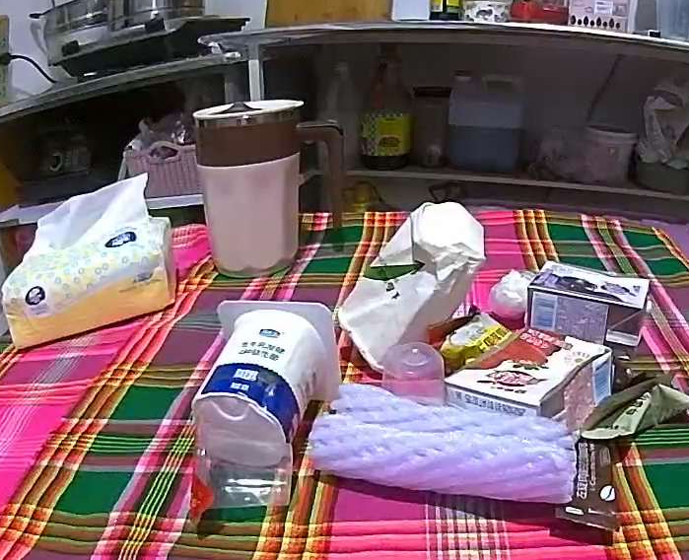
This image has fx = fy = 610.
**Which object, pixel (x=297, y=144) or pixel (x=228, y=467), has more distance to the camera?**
pixel (x=297, y=144)

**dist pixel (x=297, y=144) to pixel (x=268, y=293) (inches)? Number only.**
4.8

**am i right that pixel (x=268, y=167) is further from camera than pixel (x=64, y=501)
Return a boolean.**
true

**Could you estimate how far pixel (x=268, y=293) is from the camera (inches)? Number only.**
18.4

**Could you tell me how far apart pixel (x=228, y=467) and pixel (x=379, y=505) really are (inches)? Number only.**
3.0

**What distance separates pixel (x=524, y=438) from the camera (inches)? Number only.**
8.8

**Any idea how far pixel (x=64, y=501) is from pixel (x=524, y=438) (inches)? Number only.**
8.8

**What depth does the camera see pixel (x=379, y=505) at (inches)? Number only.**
9.6

